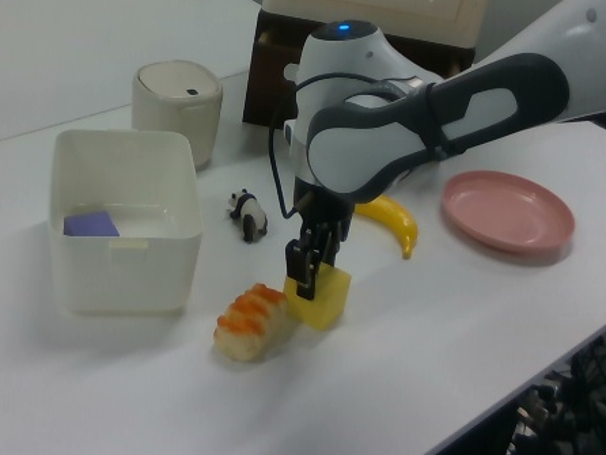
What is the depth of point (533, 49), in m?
0.657
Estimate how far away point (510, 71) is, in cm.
66.0
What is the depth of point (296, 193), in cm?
97.2
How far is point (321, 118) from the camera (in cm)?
79.4
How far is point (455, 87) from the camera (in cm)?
69.2
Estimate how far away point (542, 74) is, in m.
0.648
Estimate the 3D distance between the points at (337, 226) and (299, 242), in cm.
6.4
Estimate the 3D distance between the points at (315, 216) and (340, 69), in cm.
19.2
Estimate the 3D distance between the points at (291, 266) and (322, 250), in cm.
4.4
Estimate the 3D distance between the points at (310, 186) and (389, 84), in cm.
17.7
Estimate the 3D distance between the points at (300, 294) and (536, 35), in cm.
47.5
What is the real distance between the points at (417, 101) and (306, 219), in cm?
28.8
